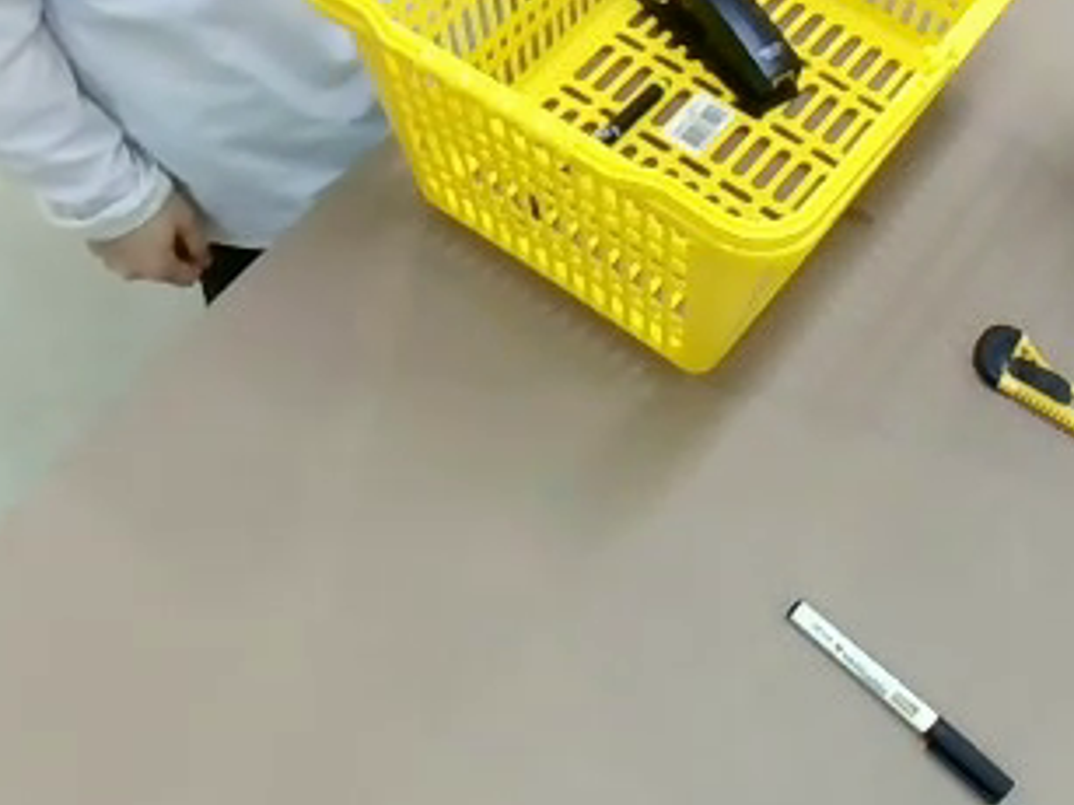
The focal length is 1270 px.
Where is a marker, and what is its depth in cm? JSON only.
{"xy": [900, 701], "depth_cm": 58.1}
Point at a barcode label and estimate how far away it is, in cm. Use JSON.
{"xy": [708, 117], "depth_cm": 68.5}
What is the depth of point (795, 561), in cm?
61.0
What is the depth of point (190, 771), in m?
0.580
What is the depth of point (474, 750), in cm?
58.3
